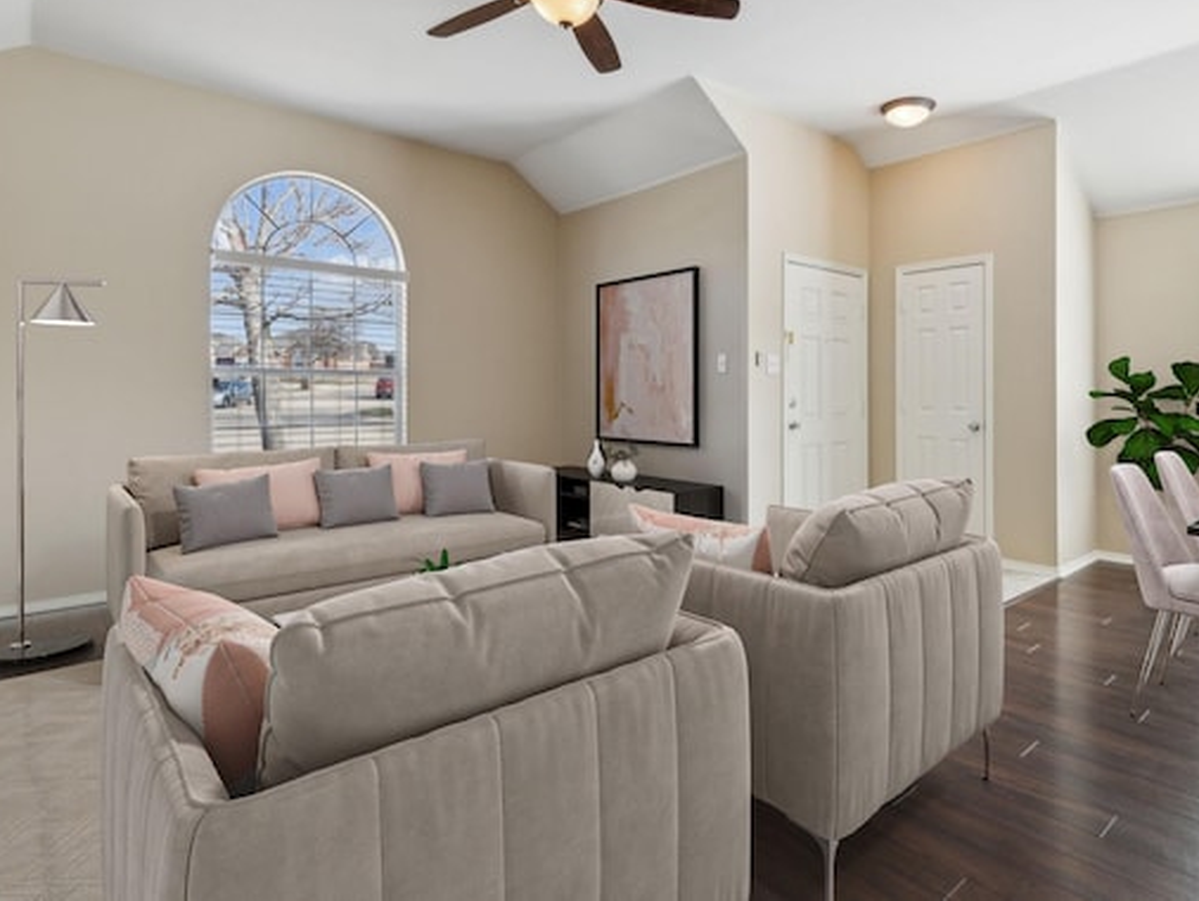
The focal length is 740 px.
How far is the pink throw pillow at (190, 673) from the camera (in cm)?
111.2
